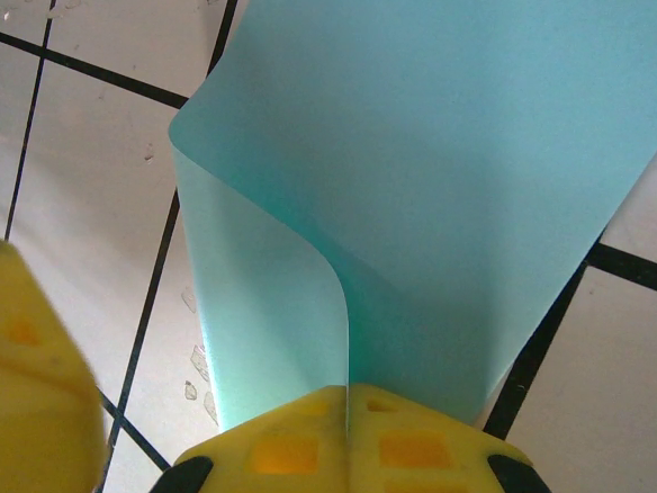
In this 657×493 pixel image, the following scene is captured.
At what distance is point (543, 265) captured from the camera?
0.246ft

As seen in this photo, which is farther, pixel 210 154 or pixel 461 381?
pixel 210 154

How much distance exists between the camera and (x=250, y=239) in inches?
4.37

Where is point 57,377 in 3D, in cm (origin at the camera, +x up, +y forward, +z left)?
(-1.6, 5.4, 3.3)

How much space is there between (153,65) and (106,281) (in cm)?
7.1

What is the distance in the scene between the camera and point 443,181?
0.278 feet

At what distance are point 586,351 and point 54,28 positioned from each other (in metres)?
0.20

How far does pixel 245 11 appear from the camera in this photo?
114 mm

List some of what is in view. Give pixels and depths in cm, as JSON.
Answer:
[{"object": "paper", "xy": [428, 140], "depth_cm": 8.7}]

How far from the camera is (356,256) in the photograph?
0.09 metres

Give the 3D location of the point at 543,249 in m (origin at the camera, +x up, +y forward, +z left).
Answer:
(0.000, 0.075, -0.037)

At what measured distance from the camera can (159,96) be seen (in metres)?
0.13

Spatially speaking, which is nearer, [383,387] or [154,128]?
[383,387]

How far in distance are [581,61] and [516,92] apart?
0.01m

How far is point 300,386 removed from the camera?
0.333 feet

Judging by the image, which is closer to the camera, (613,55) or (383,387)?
(613,55)

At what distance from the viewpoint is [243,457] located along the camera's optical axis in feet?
0.21

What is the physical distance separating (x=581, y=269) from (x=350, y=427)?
0.05m
